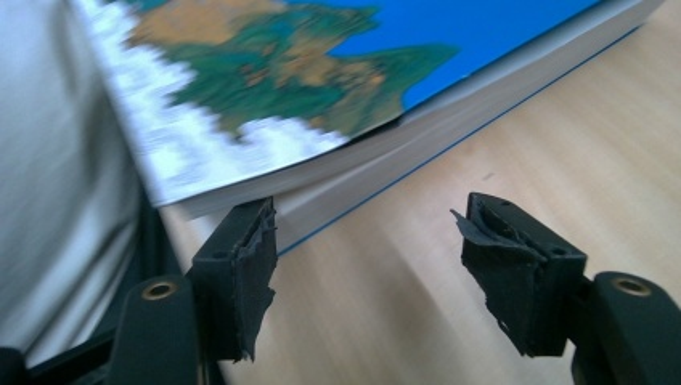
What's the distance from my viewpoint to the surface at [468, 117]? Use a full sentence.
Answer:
The range from the camera to the surface at [468, 117] is 13.3 cm.
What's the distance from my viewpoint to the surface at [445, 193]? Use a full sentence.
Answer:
The range from the camera to the surface at [445, 193] is 13.7 cm.
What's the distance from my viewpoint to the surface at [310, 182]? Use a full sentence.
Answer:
The range from the camera to the surface at [310, 182] is 9.9 cm.
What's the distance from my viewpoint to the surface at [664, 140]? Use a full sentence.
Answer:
The range from the camera to the surface at [664, 140] is 15.6 cm.
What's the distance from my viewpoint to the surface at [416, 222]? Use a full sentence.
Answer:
The range from the camera to the surface at [416, 222] is 13.1 cm.
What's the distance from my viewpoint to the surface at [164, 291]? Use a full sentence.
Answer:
The range from the camera to the surface at [164, 291] is 6.5 cm.
